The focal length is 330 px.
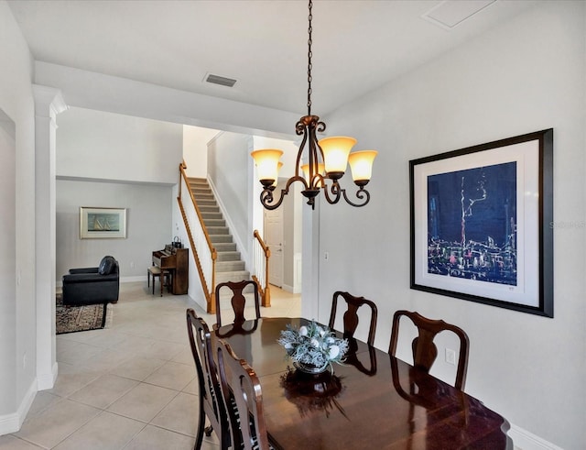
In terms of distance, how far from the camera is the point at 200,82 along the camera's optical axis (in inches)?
122

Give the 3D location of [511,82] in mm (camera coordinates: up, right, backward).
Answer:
(922, 1418, -2166)

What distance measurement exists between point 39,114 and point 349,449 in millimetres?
3301

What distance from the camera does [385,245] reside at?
10.1ft

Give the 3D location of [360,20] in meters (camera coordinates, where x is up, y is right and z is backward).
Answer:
(1.33, 0.44, -2.17)

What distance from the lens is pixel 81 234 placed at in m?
7.78

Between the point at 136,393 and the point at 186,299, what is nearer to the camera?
the point at 136,393

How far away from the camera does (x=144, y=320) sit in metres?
5.02

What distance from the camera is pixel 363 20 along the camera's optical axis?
2.17 m

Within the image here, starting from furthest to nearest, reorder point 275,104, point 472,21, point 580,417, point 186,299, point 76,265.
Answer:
point 76,265
point 186,299
point 275,104
point 472,21
point 580,417

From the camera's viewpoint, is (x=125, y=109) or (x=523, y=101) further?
(x=125, y=109)

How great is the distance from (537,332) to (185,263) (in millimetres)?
5966

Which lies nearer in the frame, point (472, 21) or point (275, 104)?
point (472, 21)

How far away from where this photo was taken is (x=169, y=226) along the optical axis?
8.72 m

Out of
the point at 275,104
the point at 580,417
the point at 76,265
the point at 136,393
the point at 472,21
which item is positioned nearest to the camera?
the point at 580,417

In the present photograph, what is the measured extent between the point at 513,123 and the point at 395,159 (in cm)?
99

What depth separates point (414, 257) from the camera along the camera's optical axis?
9.10 ft

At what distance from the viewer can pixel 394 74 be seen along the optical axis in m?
2.93

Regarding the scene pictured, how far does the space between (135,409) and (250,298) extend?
11.1ft

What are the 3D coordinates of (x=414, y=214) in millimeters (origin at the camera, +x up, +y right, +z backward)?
(84, 1008, -2771)

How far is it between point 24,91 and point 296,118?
2513 mm

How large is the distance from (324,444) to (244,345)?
1009mm

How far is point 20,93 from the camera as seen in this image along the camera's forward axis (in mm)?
2367
